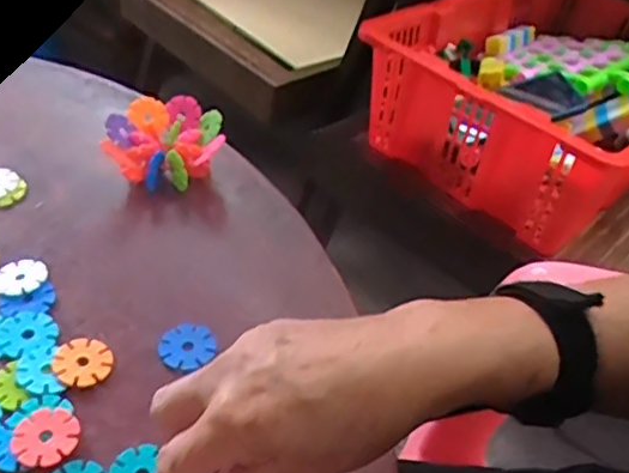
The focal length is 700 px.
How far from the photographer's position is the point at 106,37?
133.4 cm

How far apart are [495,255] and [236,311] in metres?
0.423

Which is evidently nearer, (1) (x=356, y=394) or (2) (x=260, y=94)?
(1) (x=356, y=394)

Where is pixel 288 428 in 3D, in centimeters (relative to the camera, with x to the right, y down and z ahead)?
(-1.0, 7.3, 26.7)

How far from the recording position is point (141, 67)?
1258mm

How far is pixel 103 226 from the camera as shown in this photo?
47.0 cm

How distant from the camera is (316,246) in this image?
462 millimetres

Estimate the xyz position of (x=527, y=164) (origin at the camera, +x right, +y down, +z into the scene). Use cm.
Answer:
(22.5, -7.6, 73.4)

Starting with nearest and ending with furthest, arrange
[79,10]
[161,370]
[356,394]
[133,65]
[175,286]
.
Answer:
[356,394], [161,370], [175,286], [133,65], [79,10]

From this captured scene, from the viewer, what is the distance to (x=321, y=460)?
0.271 meters

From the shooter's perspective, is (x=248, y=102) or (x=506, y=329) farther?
(x=248, y=102)

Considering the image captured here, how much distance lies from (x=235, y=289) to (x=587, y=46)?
720mm

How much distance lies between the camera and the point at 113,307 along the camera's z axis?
42.0 cm

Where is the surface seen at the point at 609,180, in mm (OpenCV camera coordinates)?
(291, -56, 687)

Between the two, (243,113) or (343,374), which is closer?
(343,374)

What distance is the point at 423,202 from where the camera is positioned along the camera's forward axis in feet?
2.662

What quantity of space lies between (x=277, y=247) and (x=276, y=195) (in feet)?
0.177

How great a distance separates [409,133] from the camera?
82.7cm

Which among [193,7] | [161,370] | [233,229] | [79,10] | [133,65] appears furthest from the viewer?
[79,10]

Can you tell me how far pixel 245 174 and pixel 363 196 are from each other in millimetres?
361

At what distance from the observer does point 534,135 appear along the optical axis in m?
0.693

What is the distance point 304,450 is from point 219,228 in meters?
0.237

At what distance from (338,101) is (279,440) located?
2.617 ft
